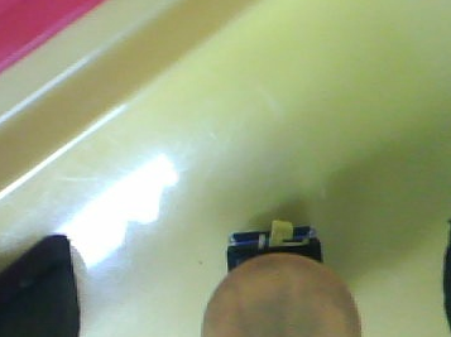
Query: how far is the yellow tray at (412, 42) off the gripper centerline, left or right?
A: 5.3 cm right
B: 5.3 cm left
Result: A
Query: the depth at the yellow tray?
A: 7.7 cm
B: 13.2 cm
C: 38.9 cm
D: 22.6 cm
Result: D
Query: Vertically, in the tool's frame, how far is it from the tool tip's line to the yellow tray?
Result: 1.3 cm up.
